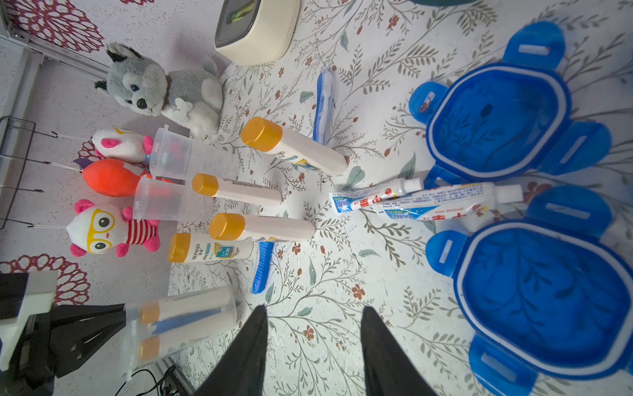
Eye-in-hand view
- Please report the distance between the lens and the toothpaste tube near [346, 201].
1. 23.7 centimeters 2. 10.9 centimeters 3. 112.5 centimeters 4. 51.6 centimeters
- 1
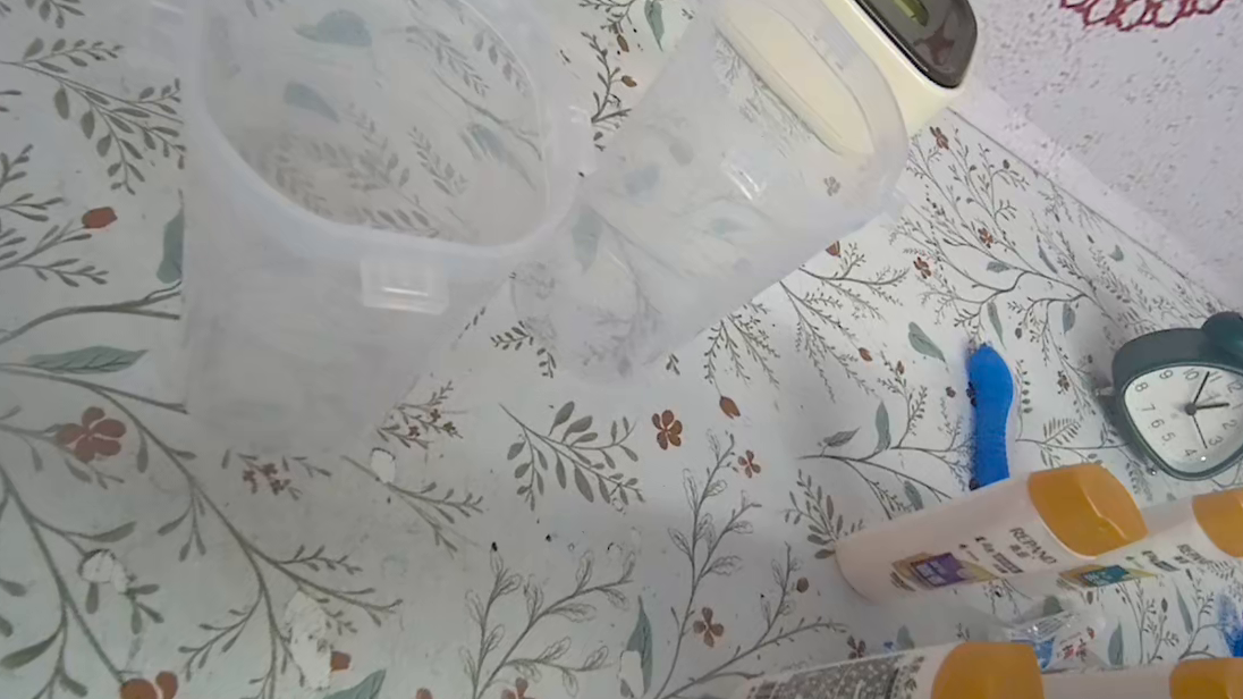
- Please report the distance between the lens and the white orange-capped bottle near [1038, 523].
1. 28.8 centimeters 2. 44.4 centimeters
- 1
